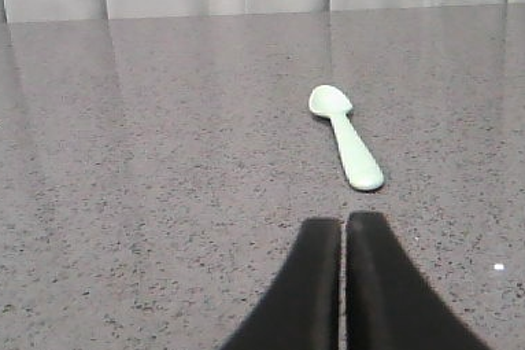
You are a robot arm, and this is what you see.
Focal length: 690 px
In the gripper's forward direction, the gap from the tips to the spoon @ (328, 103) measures 38.2 cm.
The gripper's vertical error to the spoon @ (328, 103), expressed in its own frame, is 12.9 cm down.
